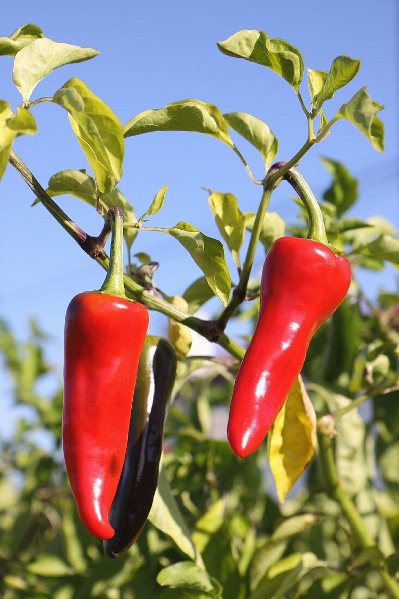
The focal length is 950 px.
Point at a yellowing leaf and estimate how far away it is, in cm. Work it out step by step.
Location: (292, 439)
Endpoints: (281, 502), (300, 377)
Span in the image = √((300 - 281)² + (502 - 377)²) = 126 px
Physical span ≈ 4.4 cm
Depth = focal length × physical span / span in the image = 950 × 4.4 / 126 = 33.2 cm
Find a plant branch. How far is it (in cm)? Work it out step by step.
Location: (128, 282)
Endpoints: (10, 160), (241, 358)
Span in the image = √((241 - 10)² + (358 - 160)²) = 304 px
Physical span ≈ 10.1 cm
Depth = focal length × physical span / span in the image = 950 × 10.1 / 304 = 31.6 cm
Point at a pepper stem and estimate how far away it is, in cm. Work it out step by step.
Location: (115, 254)
Endpoints: (114, 294), (116, 206)
Span in the image = √((116 - 114)² + (294 - 206)²) = 88 px
Physical span ≈ 2.7 cm
Depth = focal length × physical span / span in the image = 950 × 2.7 / 88 = 29.1 cm
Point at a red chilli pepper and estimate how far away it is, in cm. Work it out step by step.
Location: (100, 387)
Endpoints: (88, 531), (115, 210)
Span in the image = √((115 - 88)² + (531 - 210)²) = 322 px
Physical span ≈ 9.8 cm
Depth = focal length × physical span / span in the image = 950 × 9.8 / 322 = 28.9 cm
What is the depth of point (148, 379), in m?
0.33
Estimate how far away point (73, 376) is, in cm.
29.1
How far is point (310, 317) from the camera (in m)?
0.30
